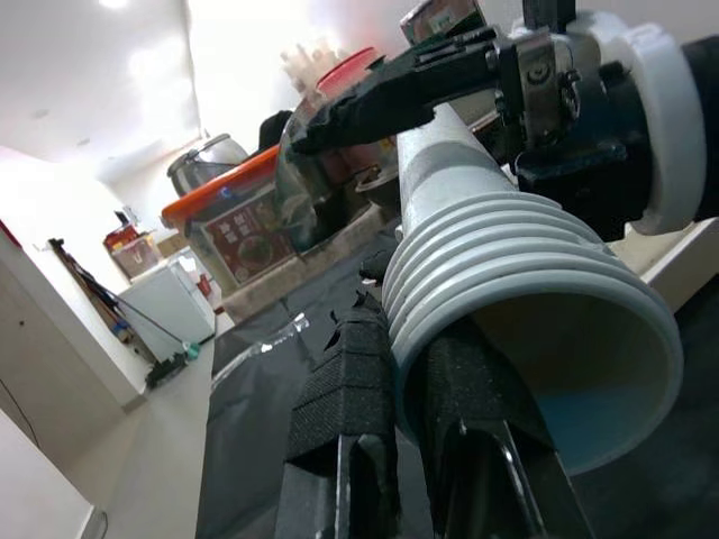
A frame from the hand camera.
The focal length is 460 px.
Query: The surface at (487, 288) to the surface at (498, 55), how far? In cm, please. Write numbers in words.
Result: Nine centimetres.
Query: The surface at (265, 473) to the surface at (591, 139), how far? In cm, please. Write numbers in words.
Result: Thirty-seven centimetres.
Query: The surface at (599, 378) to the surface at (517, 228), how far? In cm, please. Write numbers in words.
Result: Four centimetres.
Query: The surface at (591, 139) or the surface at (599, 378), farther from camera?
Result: The surface at (591, 139).
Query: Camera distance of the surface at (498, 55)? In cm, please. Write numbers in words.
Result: Thirteen centimetres.
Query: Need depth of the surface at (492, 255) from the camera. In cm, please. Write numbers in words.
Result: Seven centimetres.
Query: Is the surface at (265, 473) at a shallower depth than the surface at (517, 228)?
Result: No.
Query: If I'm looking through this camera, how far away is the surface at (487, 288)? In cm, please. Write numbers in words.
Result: Seven centimetres.
